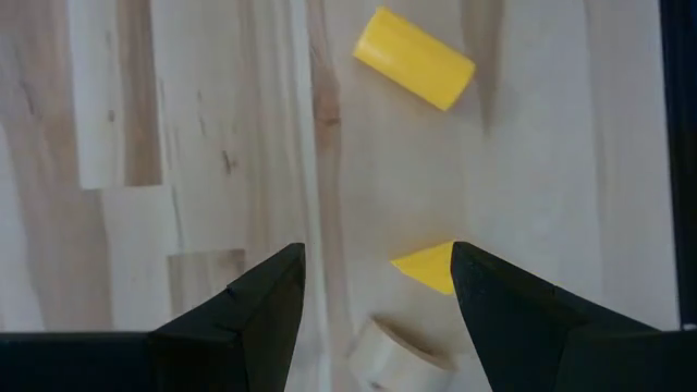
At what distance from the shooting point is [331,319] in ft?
0.676

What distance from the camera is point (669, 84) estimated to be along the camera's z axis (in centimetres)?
22.3

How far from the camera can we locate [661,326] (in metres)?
0.225

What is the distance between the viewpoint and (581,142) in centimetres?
21.9

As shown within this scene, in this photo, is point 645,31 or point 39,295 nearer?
point 39,295

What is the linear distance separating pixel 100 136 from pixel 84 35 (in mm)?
56

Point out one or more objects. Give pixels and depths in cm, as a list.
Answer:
- yellow cylinder (415, 58): 18.4 cm
- yellow wedge (428, 267): 19.6 cm

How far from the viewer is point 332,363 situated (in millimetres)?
206

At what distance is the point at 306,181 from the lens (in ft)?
0.670

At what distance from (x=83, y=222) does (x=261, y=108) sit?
0.117 metres

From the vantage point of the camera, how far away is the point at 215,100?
0.199 meters

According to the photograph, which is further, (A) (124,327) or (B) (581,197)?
(B) (581,197)

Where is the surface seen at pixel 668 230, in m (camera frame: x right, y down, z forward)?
(0.204, 0.020, 0.225)

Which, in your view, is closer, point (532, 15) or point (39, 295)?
point (39, 295)

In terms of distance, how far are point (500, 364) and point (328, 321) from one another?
0.139m

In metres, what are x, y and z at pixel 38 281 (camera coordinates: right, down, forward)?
(-0.171, 0.045, 0.191)

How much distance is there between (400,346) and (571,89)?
19.0cm

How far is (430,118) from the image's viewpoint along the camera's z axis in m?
0.210
